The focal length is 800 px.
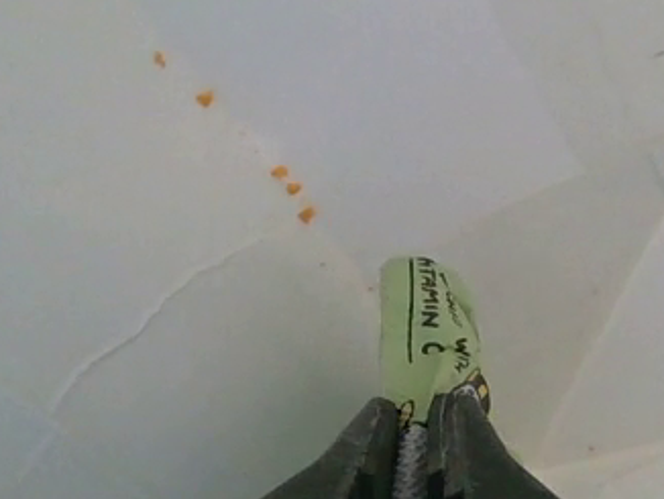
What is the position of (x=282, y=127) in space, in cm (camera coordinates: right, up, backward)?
(-1.1, 2.8, -19.0)

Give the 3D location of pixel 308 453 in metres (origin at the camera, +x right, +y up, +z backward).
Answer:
(-0.005, -0.046, -0.180)

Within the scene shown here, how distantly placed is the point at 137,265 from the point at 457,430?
7.3cm

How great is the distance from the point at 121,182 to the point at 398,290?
0.06 metres

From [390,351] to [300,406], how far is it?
4.1cm

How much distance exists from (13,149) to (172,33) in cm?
4.4

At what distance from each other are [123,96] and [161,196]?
0.02 metres

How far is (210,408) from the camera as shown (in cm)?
16.5

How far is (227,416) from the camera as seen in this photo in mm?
167

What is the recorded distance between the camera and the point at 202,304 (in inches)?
6.60

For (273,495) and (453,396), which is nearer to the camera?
(273,495)

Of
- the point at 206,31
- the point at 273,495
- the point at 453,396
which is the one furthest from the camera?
the point at 206,31

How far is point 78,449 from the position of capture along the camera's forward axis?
0.473 ft

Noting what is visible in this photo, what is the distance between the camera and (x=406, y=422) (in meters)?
0.14

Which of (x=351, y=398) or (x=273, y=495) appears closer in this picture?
(x=273, y=495)

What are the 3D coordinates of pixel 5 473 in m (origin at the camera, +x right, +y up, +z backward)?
(-0.052, -0.036, -0.135)

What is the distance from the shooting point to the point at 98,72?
0.16 metres

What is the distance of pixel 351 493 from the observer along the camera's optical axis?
0.09 m

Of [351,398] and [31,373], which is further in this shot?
[351,398]

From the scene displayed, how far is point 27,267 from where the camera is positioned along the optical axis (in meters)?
0.14

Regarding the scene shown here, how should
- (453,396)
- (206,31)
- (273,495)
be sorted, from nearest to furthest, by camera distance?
(273,495) < (453,396) < (206,31)

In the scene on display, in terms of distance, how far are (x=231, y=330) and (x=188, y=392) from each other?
1.6cm

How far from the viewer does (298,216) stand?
191 millimetres
